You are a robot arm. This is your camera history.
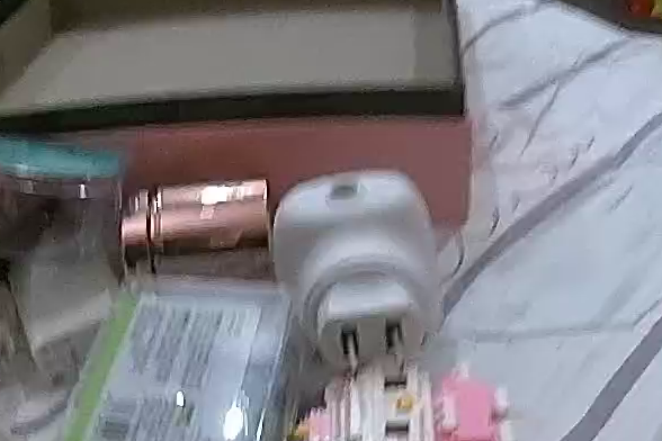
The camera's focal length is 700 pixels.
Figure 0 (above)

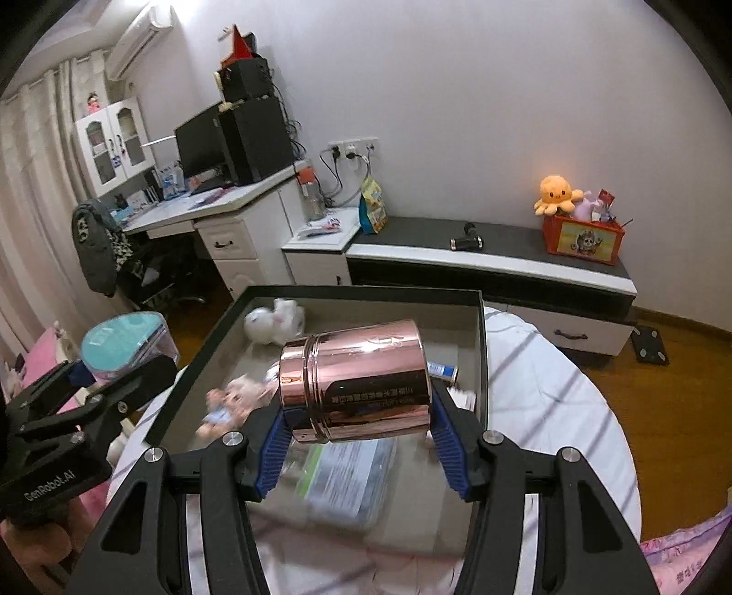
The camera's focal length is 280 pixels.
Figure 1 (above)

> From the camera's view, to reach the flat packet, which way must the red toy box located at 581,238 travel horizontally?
left
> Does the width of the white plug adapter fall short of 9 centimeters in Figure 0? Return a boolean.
true
